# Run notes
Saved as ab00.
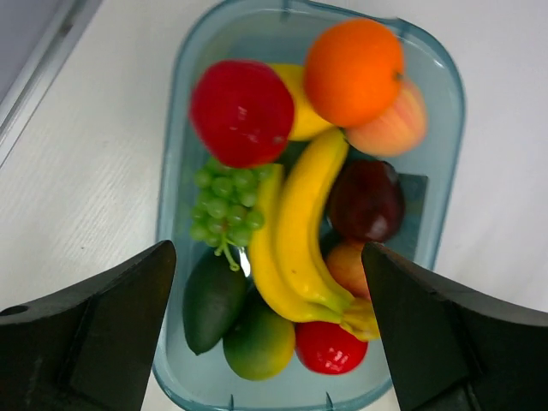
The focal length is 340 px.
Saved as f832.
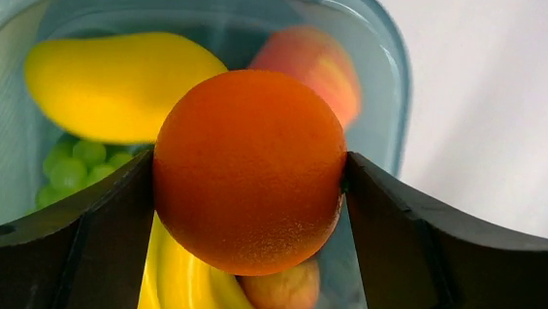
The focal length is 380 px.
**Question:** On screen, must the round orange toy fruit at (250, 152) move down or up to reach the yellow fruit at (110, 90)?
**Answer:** up

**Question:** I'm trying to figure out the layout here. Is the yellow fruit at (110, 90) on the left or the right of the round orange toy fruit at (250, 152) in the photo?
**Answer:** left

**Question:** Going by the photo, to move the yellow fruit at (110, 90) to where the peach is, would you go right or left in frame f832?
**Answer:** right

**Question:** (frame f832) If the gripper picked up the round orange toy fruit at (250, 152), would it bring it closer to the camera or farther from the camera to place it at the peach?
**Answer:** farther

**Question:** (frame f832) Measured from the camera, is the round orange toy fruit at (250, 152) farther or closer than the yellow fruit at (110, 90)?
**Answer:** closer

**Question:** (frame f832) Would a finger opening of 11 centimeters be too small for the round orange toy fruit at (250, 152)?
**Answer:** no

